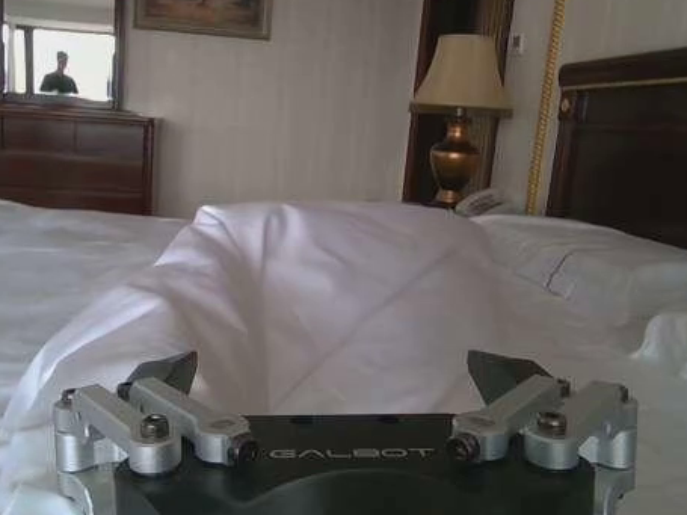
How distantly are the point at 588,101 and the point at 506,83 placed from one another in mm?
679

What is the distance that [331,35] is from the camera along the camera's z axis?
11.846 feet

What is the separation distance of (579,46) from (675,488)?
1836 mm

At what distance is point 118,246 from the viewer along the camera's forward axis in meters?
1.26

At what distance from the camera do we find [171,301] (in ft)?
1.13

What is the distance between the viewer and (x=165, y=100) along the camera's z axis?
3.48 metres

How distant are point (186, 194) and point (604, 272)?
2.81 metres

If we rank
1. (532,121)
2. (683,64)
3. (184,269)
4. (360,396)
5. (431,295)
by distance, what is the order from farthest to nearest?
(532,121) > (683,64) > (431,295) > (360,396) > (184,269)

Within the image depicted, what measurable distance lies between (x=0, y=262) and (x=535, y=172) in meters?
1.94

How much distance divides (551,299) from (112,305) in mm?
1202

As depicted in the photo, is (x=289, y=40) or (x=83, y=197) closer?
(x=83, y=197)

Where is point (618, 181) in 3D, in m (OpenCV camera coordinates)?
(0.835, -0.232, 1.861)

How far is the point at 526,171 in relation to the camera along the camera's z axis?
2.44 metres

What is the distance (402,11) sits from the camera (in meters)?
3.67

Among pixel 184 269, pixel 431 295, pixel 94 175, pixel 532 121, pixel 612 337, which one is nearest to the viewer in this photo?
pixel 184 269

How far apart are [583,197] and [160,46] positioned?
8.384 feet

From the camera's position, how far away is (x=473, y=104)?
7.820 ft

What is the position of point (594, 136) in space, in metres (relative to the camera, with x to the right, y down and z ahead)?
(0.812, -0.395, 1.970)

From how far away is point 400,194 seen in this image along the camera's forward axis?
3975 mm

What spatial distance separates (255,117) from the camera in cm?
362.5

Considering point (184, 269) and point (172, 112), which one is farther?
point (172, 112)

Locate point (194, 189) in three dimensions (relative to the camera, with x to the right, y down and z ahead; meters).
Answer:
(-0.934, -0.424, 3.643)

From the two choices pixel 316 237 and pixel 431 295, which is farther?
pixel 431 295
